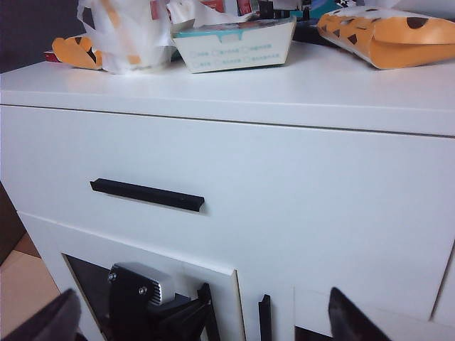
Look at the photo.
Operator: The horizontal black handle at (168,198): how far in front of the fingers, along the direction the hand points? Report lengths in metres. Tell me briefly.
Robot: I'd say 0.214 m.
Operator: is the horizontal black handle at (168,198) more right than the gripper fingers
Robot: no
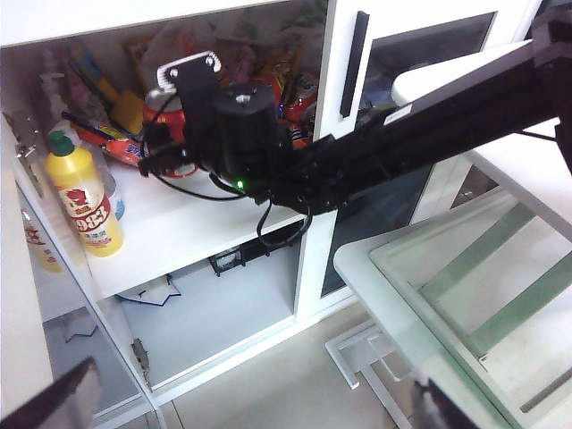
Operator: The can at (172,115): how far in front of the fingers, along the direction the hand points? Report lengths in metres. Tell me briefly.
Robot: I'd say 0.420 m.
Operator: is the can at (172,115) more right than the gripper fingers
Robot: no
